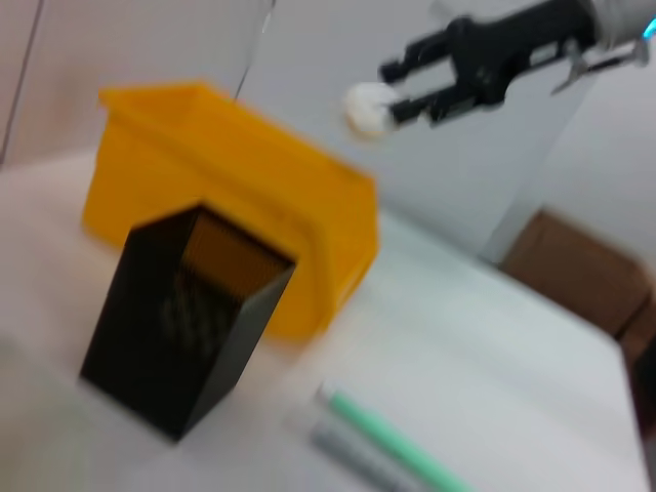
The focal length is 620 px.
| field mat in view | No. |
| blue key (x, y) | Not in the image. |
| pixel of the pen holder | (186, 309) |
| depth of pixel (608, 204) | 2.510 meters. |
